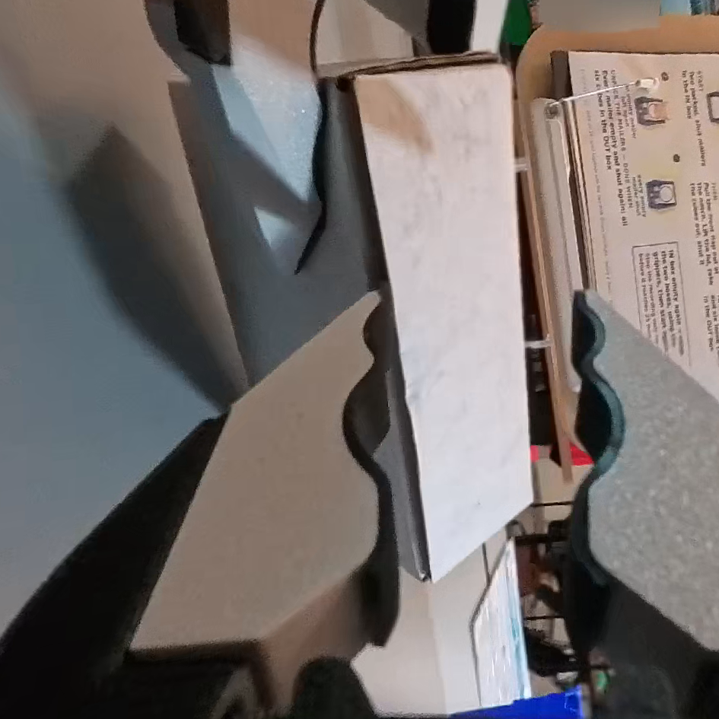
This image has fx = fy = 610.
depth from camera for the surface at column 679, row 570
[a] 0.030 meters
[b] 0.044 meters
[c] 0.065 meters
[c] 0.065 meters
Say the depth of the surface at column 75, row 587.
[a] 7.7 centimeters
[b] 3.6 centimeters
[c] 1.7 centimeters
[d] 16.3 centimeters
[a] 7.7 centimeters
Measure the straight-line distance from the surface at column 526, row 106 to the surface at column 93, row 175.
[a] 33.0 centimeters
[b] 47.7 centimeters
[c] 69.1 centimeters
[a] 33.0 centimeters
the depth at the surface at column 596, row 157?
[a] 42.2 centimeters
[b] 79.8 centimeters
[a] 42.2 centimeters
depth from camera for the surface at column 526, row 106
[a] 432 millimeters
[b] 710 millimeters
[a] 432 millimeters
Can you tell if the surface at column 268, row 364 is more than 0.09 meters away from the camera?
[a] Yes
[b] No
[a] Yes
